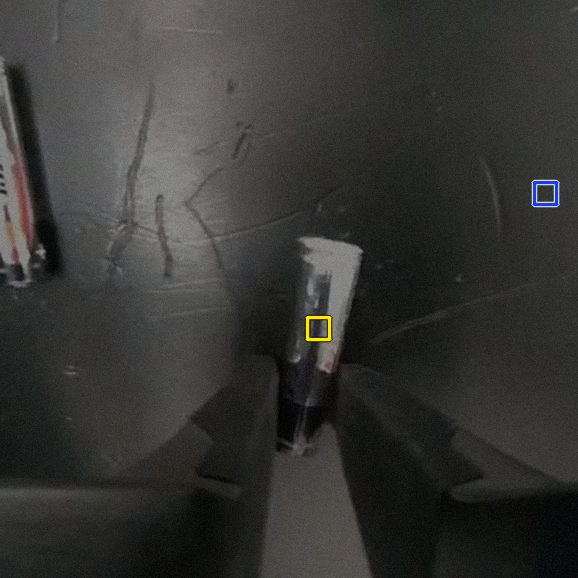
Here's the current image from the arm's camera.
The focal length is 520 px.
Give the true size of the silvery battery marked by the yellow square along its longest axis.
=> ~41mm
